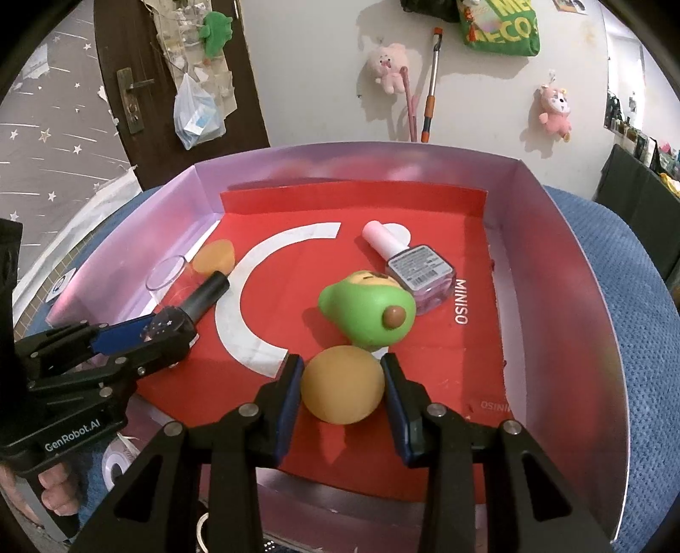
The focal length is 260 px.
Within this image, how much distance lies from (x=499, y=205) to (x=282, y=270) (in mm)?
177

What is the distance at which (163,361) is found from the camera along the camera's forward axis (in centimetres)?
12.3

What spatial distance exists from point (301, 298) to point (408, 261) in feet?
0.234

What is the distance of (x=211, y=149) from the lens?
0.862 meters

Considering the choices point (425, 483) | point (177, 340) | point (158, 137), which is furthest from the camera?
point (158, 137)

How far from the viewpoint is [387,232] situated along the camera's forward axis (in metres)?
0.176

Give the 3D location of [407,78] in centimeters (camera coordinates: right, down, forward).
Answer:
(26.5, -85.9, 74.3)

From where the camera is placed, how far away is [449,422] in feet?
0.230

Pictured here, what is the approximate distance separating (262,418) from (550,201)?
16.7 centimetres

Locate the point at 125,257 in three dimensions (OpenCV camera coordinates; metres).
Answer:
(-0.195, -0.035, 0.174)

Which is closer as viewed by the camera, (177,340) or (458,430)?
(458,430)

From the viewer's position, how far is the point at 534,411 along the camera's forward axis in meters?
0.090

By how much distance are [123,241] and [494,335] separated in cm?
29.2

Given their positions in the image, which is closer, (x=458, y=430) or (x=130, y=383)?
(x=458, y=430)

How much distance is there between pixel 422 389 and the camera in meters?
0.092

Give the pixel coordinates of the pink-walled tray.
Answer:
[566,263]

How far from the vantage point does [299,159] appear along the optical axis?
0.656ft

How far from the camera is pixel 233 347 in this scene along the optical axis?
0.489ft
